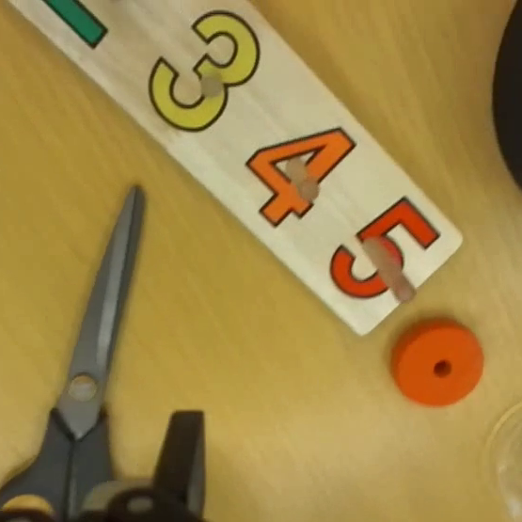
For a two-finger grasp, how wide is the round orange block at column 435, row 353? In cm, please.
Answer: 3.7
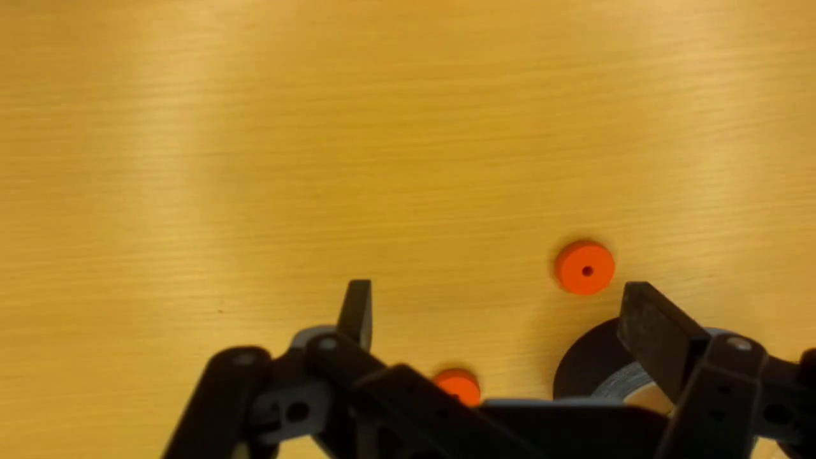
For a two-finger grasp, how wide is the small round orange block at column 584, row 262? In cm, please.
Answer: 3.8
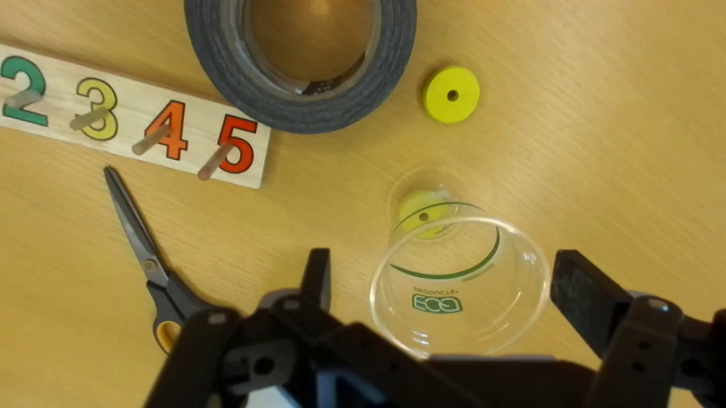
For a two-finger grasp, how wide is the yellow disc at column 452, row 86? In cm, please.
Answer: 3.6
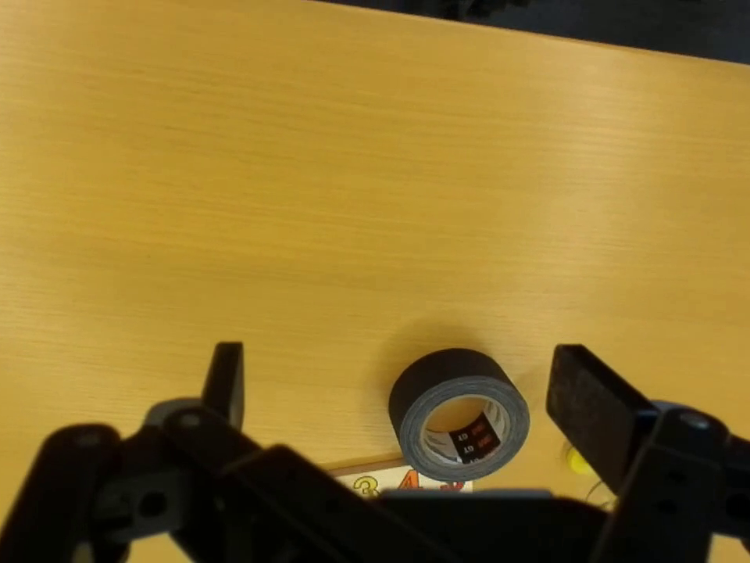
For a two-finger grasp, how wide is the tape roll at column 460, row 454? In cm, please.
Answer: 11.5
